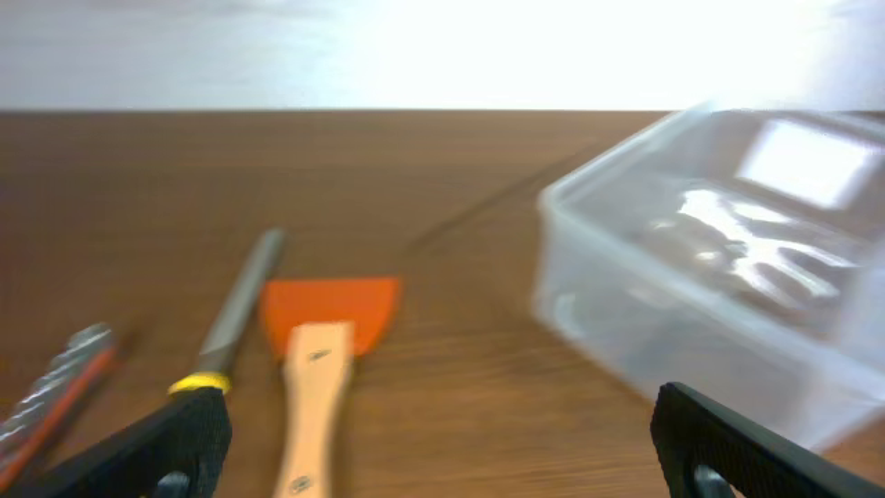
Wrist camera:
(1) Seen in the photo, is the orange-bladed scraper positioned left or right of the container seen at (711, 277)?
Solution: left
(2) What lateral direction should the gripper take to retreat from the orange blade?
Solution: right
